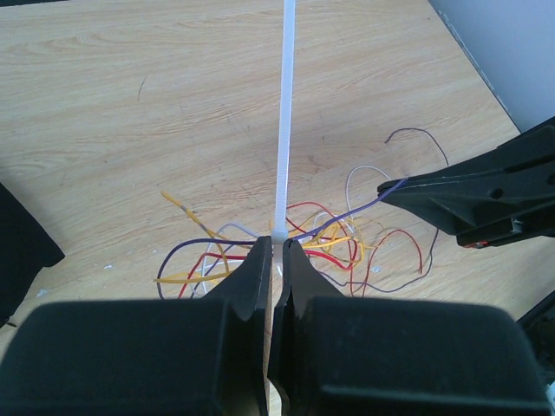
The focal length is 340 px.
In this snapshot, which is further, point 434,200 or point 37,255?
point 37,255

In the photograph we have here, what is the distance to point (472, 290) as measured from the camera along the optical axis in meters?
0.51

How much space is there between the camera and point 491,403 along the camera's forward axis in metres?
0.03

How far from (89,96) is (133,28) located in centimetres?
13.4

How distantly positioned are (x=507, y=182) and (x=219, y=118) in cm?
36.9

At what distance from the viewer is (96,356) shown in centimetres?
3.1

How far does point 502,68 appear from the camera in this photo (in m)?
0.71

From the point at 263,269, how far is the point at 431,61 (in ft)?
2.31

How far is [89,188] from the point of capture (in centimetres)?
40.5

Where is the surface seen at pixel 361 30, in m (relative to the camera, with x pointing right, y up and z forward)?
(0.156, 0.334, 0.632)

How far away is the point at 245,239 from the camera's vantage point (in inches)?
17.29

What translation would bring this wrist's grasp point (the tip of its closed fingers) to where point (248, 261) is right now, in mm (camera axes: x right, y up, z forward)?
(-3, 1, -38)

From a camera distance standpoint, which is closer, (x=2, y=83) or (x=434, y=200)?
(x=434, y=200)

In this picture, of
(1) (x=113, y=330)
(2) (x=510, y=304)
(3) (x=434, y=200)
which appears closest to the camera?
(1) (x=113, y=330)

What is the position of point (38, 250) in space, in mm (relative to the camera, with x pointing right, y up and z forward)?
(-248, -44, 348)

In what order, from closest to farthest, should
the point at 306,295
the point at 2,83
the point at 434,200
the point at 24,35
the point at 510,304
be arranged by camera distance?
the point at 306,295 → the point at 434,200 → the point at 2,83 → the point at 24,35 → the point at 510,304

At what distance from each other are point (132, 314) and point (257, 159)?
455mm

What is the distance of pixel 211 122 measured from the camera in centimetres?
48.1

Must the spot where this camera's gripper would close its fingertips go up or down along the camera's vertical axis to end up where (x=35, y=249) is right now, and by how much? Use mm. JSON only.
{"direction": "down", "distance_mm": 24}

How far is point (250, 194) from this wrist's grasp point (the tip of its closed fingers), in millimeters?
315

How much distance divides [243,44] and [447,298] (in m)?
0.50

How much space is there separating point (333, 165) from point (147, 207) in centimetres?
27.1

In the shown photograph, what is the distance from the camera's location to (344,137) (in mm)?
538

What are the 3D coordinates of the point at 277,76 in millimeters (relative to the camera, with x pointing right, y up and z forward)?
(0, 212, 541)

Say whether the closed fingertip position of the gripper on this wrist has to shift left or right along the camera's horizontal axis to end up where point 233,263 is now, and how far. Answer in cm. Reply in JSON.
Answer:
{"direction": "left", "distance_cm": 4.9}

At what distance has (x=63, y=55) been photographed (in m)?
0.45

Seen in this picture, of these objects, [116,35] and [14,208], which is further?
[116,35]
